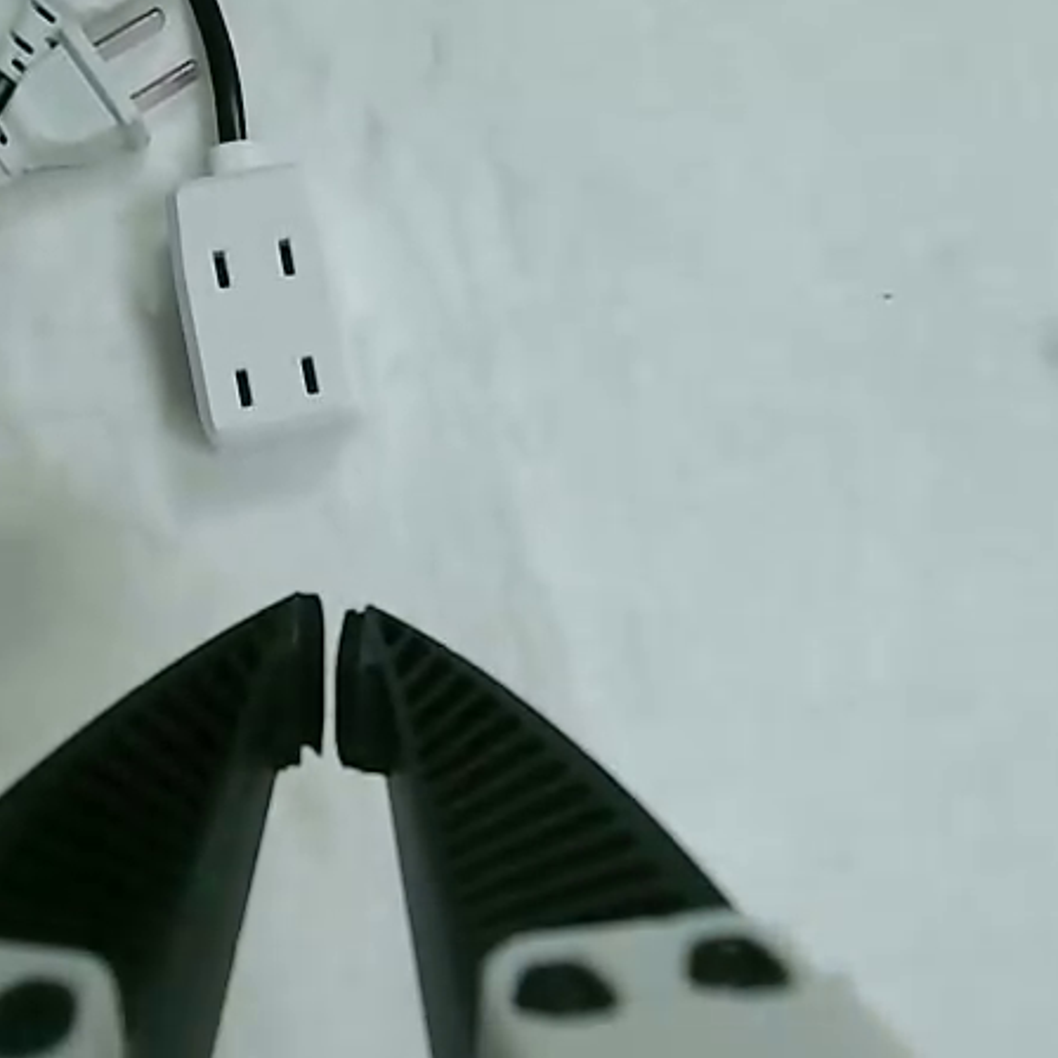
### Please work out how wide the plug at [246, 258] is.
2.7cm

### real length of the plug at [246, 258]?
(A) 3.2cm
(B) 5.7cm
B

### Find the depth of the plug at [246, 258].
(A) 19.1cm
(B) 39.9cm
(C) 9.2cm
A

